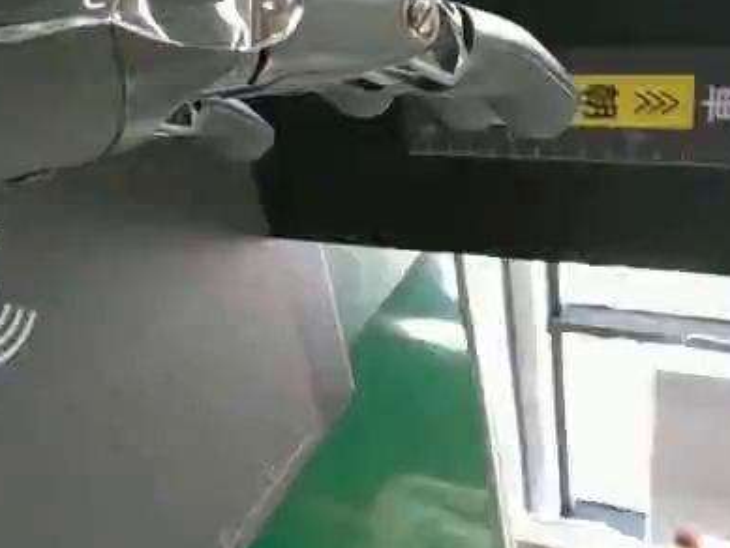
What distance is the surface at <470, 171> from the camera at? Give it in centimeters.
33.1 centimeters.

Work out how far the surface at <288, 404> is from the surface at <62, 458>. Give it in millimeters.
156 millimeters.

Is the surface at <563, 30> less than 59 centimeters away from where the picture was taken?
Yes.

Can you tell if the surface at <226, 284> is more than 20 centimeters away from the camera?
Yes.

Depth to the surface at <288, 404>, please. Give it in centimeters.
44.0 centimeters.

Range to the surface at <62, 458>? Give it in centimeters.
30.1 centimeters.

